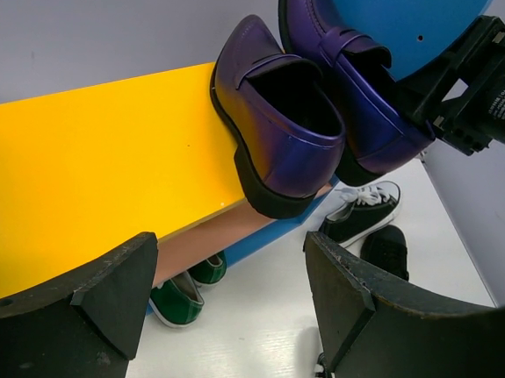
Input: Would you say the loafer at 287,127 is left or right of the gripper?
Output: Right.
Input: Would you say the yellow board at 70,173 is left or right of the gripper?
Output: Left.
Input: camera to the loafer at 287,127 distance pls
(in cm)
Output: Roughly 29.1 cm.
Input: What is the depth gap between the gripper fingertips and the yellow board, along the approach direction only (cm)?
Output: Roughly 13.5 cm.
